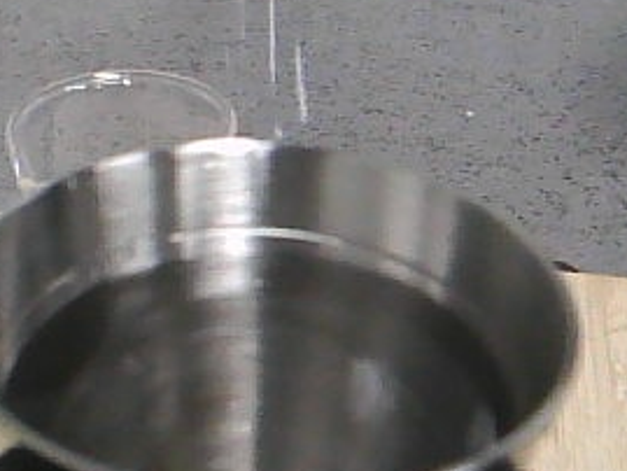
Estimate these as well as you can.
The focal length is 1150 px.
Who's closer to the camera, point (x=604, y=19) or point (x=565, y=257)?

Point (x=565, y=257)

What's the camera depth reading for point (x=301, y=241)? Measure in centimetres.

~10.8 centimetres

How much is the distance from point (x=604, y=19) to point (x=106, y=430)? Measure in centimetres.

~43.0 centimetres

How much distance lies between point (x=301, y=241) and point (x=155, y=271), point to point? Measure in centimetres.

~1.4 centimetres

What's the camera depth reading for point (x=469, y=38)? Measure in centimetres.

~47.6 centimetres

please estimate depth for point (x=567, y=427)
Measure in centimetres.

~26.2 centimetres

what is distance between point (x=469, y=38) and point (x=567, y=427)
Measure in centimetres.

~24.7 centimetres

